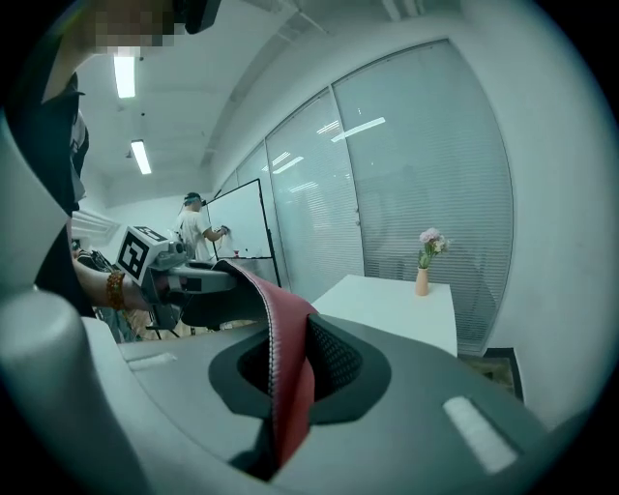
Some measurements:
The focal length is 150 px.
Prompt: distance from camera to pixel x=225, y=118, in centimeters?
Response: 246.3 cm

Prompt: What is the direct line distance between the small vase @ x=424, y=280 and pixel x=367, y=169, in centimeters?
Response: 90.6 cm

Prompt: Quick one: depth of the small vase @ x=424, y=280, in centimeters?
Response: 56.7 cm

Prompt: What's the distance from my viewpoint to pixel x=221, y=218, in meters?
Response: 2.027 m

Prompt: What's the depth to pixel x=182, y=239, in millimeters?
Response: 1288 mm

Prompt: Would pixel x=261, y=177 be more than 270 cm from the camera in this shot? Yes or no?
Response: No

